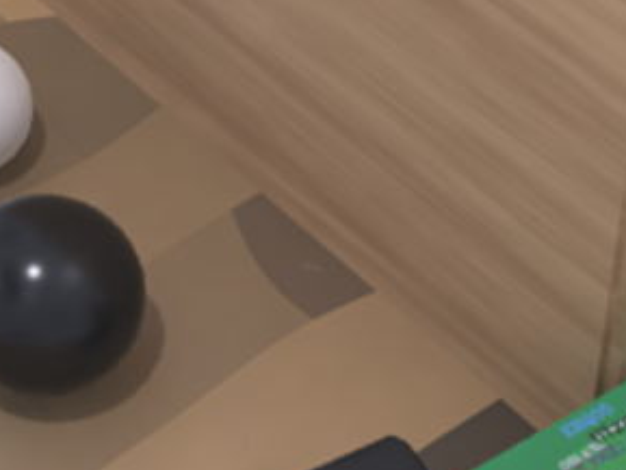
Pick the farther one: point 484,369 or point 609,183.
point 484,369

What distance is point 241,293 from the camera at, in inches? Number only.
25.6

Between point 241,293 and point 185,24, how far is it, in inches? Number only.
3.3

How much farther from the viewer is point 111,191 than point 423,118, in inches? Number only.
3.9

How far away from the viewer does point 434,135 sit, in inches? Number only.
22.8

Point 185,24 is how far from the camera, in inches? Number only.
26.0

